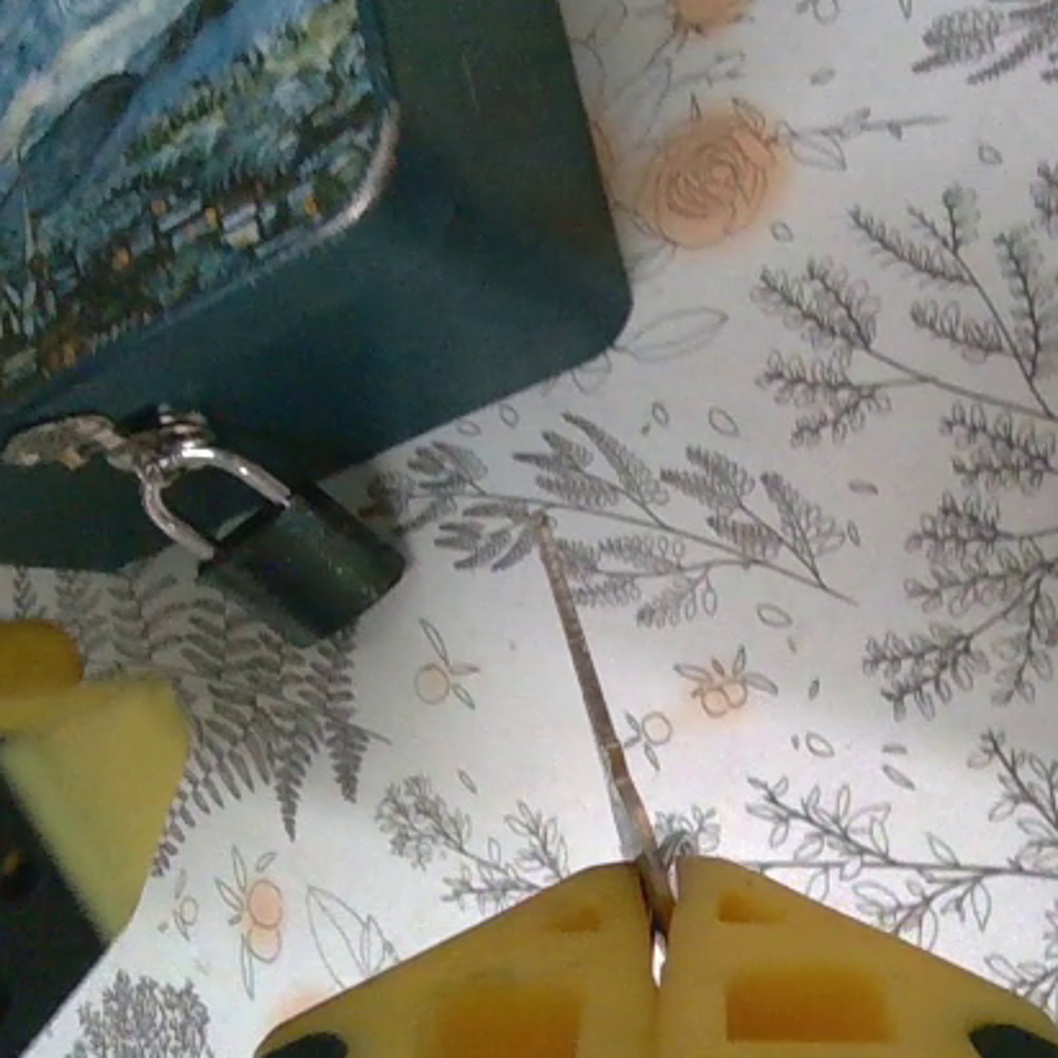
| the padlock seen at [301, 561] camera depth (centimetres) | 19.8 |
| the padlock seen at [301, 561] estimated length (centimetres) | 5.1 |
